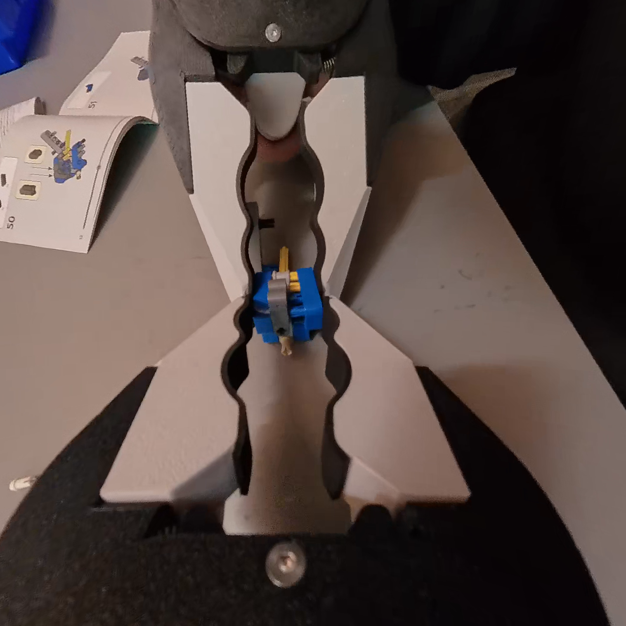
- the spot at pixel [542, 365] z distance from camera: 0.155 metres.
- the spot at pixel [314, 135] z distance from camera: 0.142 metres.
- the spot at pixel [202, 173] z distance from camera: 0.139 metres.
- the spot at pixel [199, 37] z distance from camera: 0.127 metres.
